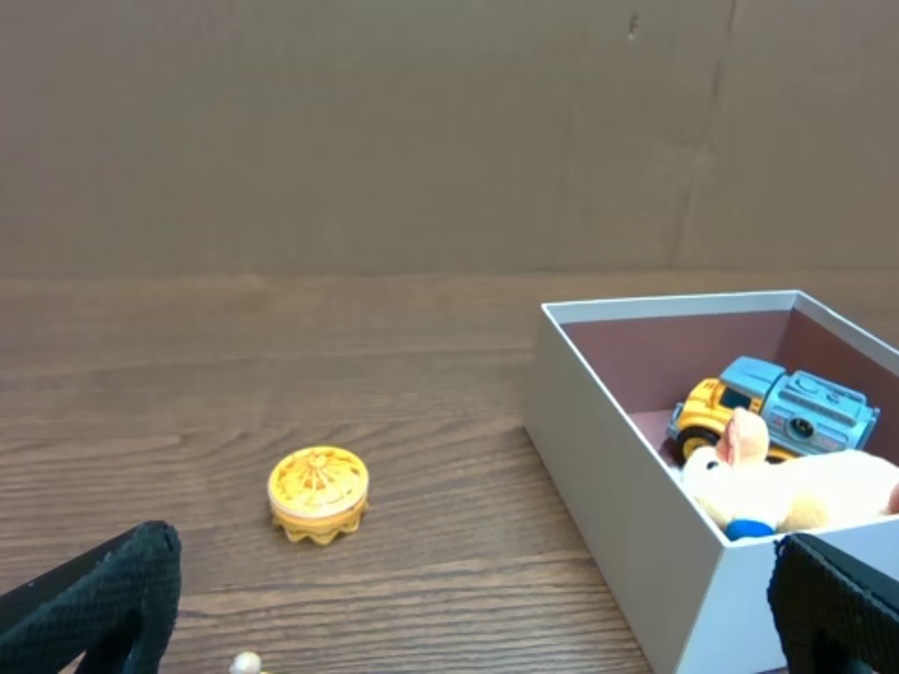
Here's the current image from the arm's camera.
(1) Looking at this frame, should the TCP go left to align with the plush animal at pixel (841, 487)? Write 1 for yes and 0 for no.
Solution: 0
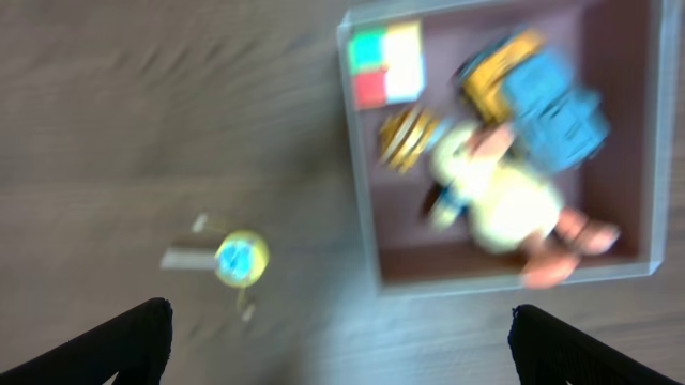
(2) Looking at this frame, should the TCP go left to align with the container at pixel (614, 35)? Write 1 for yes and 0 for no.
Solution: 0
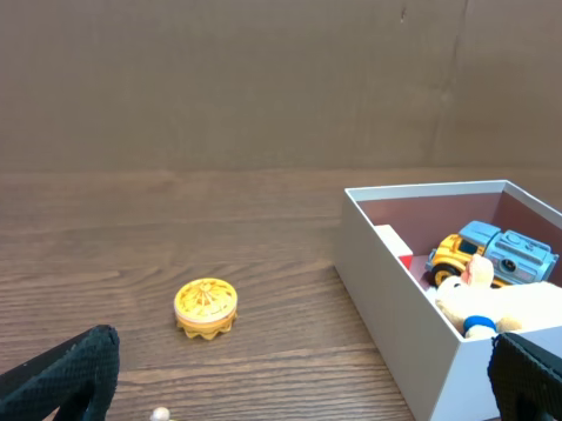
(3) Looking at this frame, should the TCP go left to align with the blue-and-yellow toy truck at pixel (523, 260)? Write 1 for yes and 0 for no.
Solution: 0
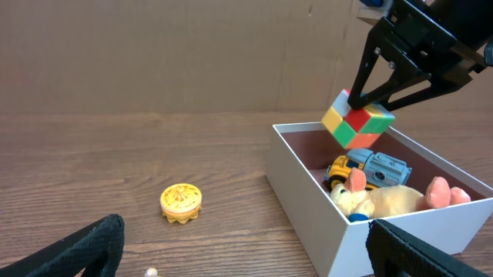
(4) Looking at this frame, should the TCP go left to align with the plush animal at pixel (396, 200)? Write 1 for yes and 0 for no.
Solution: 0
